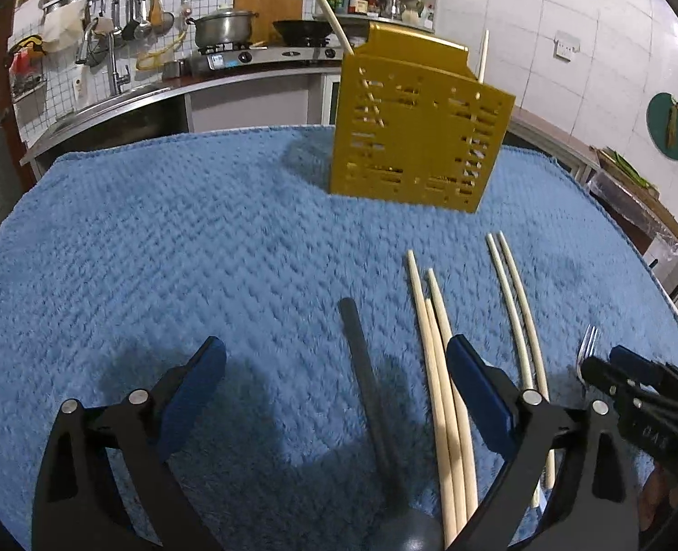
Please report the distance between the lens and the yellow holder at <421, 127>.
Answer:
200 mm.
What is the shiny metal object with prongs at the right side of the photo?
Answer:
A fork
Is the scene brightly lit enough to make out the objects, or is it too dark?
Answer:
Bright enough
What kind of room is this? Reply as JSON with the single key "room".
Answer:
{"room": "kitchen"}
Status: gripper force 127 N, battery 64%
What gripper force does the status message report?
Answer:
The reported gripper force is 127 N.
